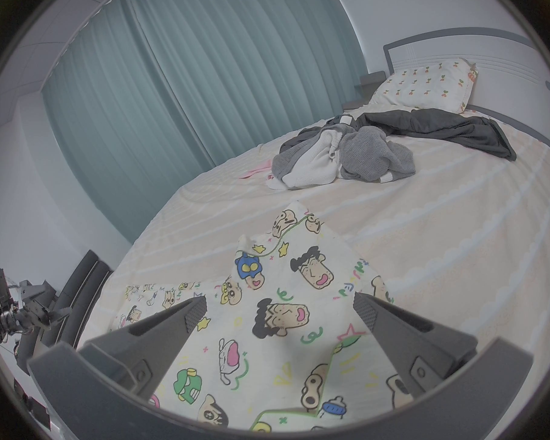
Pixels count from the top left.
Looking at the spot at pixel (152, 236) and the spot at pixel (362, 221), the camera sits closer to the spot at pixel (362, 221).
The distance between the lens and the spot at pixel (301, 95) is 1103 mm.
The camera sees the spot at pixel (193, 90) at a depth of 959 mm.
The camera sees the spot at pixel (268, 354) at a depth of 122 mm.
The photo places the spot at pixel (286, 262) at a depth of 200 mm.
The estimated depth of the spot at pixel (356, 214) from the camera is 223 mm.
The straight-line distance between the spot at pixel (286, 262) and the spot at pixel (362, 221) is 122 mm.
